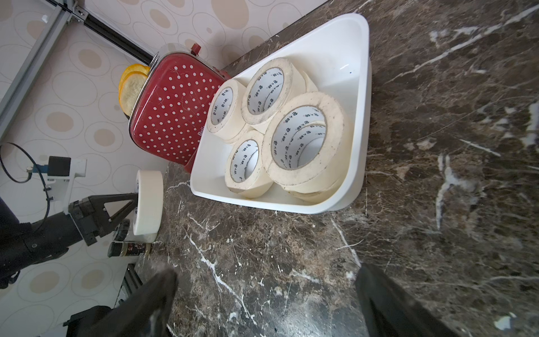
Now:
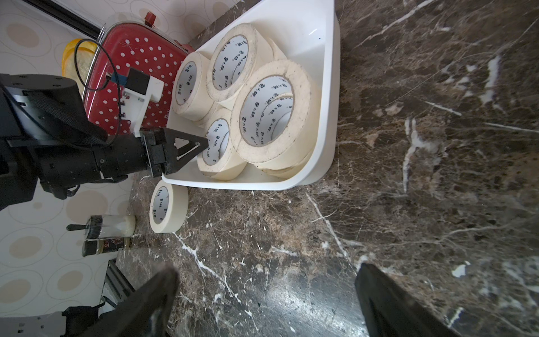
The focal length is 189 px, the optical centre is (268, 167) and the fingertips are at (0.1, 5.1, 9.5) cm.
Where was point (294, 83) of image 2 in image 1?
[328, 114]
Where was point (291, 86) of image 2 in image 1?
[324, 116]
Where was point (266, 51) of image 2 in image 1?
[300, 83]
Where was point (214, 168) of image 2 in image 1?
[242, 186]
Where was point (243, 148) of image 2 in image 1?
[273, 170]
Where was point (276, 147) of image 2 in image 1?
[307, 172]
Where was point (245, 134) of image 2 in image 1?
[276, 156]
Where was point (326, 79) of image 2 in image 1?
[360, 114]
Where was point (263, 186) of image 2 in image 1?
[288, 207]
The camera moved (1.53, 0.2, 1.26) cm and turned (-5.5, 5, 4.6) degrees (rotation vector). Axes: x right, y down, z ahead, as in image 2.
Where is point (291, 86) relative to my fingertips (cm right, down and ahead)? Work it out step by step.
Match in image 1: (324, 116)
Lens distortion: small
With the camera's turn undone = (324, 116) rotated by (5.5, -5, -4.6) degrees = (303, 94)
Parallax in x = 303 − 291 = 12 px
Pixels from centre = 303 − 268 = 35 px
Depth = (focal length × move right − pixels from centre × move ahead) ÷ parallax = (189 × 1.53 − 35 × 1.26) ÷ 12 = (289.17 − 44.1) ÷ 12 = 245.07 ÷ 12 = 20.4 cm
Right of the camera ≈ 2.5 cm
Down from the camera ≈ -8.2 cm
From the fingertips = (right, down, depth) − fingertips = (2.5, -8.2, 20.4) − (0.1, 5.1, 9.5) = (2.4, -13.3, 10.9) cm
Between the fingers? no
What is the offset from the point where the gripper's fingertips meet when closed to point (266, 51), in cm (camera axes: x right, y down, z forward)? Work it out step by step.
Match in image 1: (300, 83)
Lens distortion: small
With the camera's turn undone = (300, 83) rotated by (5.5, -5, -4.6) degrees = (277, 59)
Parallax in x = 277 − 266 = 11 px
Pixels from centre = 277 − 268 = 9 px
Depth = (focal length × move right − pixels from centre × move ahead) ÷ parallax = (189 × 1.53 − 9 × 1.26) ÷ 11 = (289.17 − 11.34) ÷ 11 = 277.83 ÷ 11 = 25.3 cm
Right of the camera ≈ -0.3 cm
Down from the camera ≈ -14.4 cm
From the fingertips = (right, down, depth) − fingertips = (-0.3, -14.4, 25.3) − (0.1, 5.1, 9.5) = (-0.4, -19.5, 15.8) cm
Between the fingers? no
